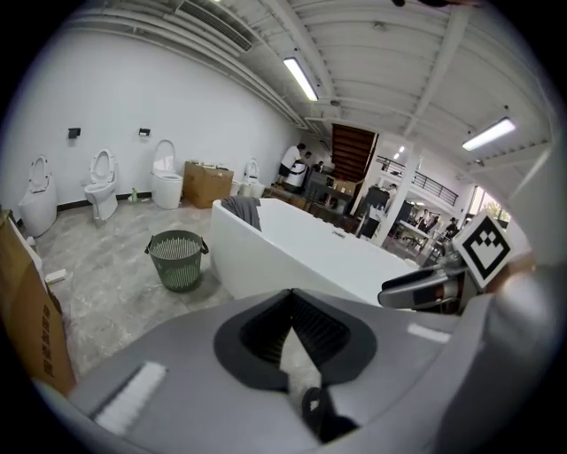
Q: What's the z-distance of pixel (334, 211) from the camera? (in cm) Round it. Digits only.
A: 319
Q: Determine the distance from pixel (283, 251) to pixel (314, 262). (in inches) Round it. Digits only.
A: 27
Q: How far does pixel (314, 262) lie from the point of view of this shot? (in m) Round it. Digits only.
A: 1.11
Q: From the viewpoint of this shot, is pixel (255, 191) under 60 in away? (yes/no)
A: no
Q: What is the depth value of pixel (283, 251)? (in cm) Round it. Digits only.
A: 52
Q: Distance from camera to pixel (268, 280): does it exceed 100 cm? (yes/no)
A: no
